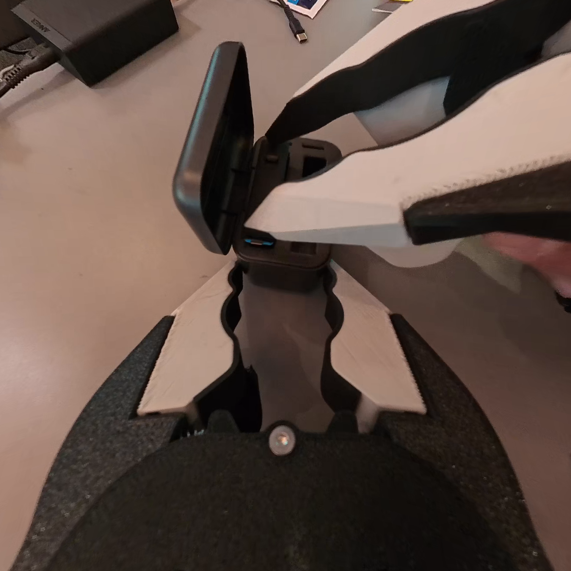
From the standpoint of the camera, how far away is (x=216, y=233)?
95 millimetres

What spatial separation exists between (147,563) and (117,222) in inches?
7.25

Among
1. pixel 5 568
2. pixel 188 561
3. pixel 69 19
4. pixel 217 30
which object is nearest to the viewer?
pixel 188 561

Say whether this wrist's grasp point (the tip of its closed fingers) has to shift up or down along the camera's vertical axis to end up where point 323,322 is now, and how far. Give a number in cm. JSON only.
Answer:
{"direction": "down", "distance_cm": 3.8}

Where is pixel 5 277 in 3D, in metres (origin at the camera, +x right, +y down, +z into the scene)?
(-0.181, -0.005, 0.155)

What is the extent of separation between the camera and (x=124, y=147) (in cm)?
18.5

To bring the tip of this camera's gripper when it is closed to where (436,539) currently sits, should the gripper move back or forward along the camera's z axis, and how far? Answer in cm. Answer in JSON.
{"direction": "back", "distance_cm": 11.3}

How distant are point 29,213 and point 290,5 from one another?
29.6 cm

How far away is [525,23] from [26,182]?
0.904ft

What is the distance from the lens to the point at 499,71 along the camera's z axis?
0.072 m

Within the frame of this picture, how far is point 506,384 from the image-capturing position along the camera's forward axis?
0.144 m

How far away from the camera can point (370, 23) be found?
0.758ft

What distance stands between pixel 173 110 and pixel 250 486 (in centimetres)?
25.1

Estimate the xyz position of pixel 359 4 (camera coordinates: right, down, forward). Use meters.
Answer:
(0.073, -0.279, 0.238)

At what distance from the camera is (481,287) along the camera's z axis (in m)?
0.161

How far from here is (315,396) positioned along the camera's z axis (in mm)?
140

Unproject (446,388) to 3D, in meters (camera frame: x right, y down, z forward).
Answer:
(0.045, 0.029, 0.066)

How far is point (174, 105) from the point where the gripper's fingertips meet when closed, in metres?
0.169

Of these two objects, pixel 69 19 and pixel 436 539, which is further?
pixel 69 19

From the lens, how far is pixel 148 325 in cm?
14.9

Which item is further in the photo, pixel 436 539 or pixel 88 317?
pixel 88 317

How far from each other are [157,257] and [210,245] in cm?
8.3

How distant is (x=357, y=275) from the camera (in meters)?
0.161

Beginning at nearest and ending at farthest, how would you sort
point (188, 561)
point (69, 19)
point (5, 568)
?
point (188, 561) → point (5, 568) → point (69, 19)

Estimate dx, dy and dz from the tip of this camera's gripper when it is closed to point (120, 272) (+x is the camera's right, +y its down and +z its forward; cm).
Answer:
(-10.9, 0.6, 0.5)

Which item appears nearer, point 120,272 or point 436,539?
point 436,539

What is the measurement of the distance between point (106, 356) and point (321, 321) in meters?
0.132
